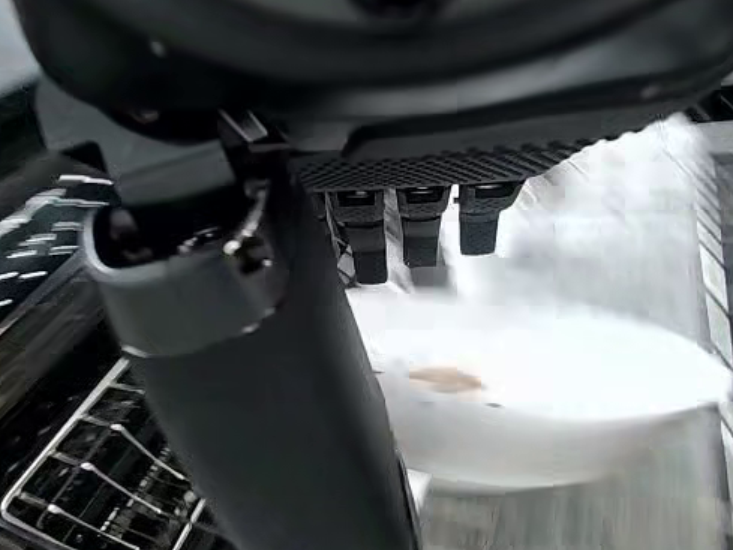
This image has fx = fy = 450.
**Question:** Could you tell me how far apart the spot at pixel 323,63 and the spot at pixel 669,424 really are, in millimetres? Tell me briefly.
**Answer:** Straight line: 175 mm.

**Question:** How far off is the spot at pixel 35,29 from whoever took this picture, in millimetres? Tell me briefly.
**Answer:** I'd say 49 mm.

**Question:** Could you estimate how far the spot at pixel 634,400 is from the camera, in millimetres? Tell me briefly.
**Answer:** Roughly 160 mm.

**Question:** Could you estimate how far the spot at pixel 591,432 is from the camera, in millimetres? Tell me briefly.
**Answer:** It's roughly 154 mm from the lens.

**Question:** distance the spot at pixel 634,400 and the spot at pixel 384,225
Give it in millimetres. Tell me briefly.
**Answer:** About 109 mm apart.

